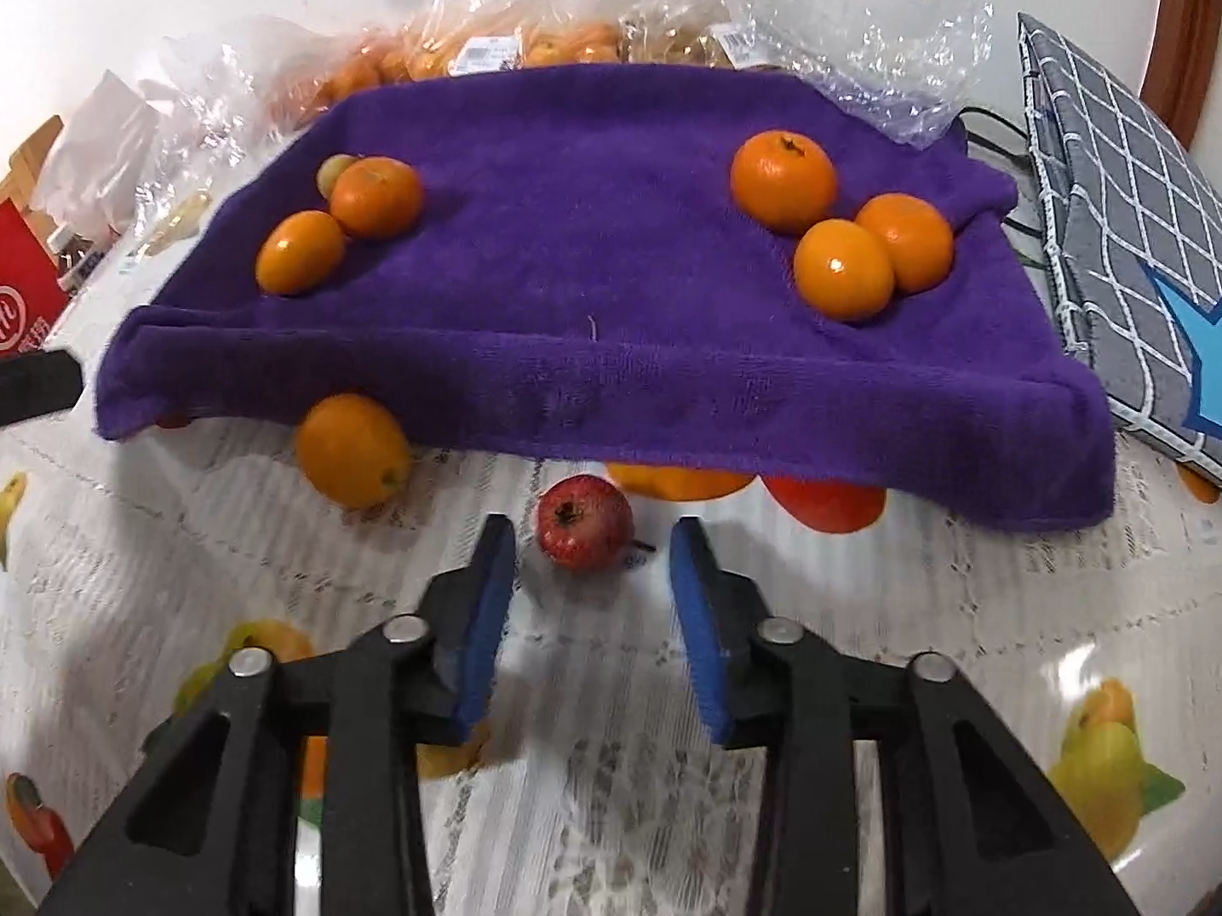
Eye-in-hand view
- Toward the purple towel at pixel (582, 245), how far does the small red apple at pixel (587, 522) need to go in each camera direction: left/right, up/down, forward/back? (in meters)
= 0.002 left, 0.086 up, 0.078 forward
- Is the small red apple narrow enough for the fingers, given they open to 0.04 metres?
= Yes.
